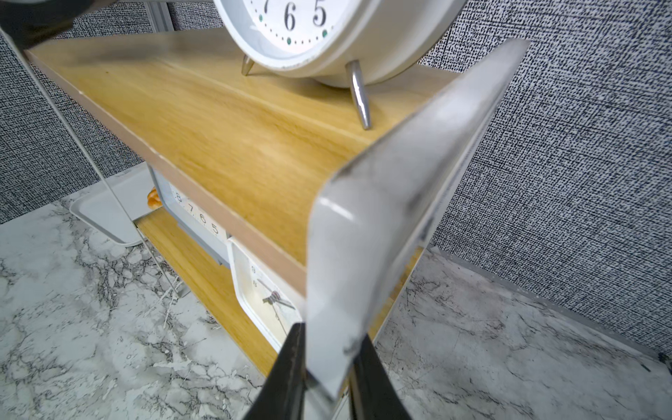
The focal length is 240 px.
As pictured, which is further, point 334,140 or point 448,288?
point 448,288

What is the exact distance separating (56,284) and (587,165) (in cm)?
84.5

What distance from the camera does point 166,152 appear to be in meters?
0.09

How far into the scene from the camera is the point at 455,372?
0.33m

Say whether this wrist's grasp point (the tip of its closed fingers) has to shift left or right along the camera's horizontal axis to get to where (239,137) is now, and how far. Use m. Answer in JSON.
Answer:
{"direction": "left", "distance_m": 0.039}

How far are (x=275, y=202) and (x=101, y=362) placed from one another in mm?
434

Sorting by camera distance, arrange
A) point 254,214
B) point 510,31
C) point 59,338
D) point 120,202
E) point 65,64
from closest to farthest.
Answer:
point 254,214 < point 65,64 < point 510,31 < point 59,338 < point 120,202

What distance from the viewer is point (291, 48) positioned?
102 mm

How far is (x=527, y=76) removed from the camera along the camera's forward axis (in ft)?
1.05

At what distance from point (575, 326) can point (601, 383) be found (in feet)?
0.25

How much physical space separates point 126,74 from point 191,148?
0.10 meters

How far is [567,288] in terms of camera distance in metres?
0.41

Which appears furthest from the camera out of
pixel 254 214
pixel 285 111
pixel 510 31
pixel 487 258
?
pixel 487 258

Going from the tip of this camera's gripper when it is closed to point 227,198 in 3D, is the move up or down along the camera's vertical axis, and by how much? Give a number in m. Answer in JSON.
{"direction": "up", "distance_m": 0.052}

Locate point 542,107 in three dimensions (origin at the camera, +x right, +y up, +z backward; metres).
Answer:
(0.299, 0.125, -0.326)

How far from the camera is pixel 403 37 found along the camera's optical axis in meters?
0.09

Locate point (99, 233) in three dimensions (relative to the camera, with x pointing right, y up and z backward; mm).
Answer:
(-467, -58, -480)

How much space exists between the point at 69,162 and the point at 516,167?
991 mm

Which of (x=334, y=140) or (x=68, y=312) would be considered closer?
(x=334, y=140)

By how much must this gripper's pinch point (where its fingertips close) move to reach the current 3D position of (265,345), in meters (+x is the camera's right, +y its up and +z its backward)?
(-0.054, -0.063, -0.106)

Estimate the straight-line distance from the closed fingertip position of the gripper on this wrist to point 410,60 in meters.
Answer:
0.11

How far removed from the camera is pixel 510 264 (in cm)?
45.0

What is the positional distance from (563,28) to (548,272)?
36.0 cm

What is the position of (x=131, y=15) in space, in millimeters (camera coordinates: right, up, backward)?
(-495, 441, -589)

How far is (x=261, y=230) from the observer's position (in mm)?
67

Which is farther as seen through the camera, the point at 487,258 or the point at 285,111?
the point at 487,258

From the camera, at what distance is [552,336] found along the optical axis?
0.38m
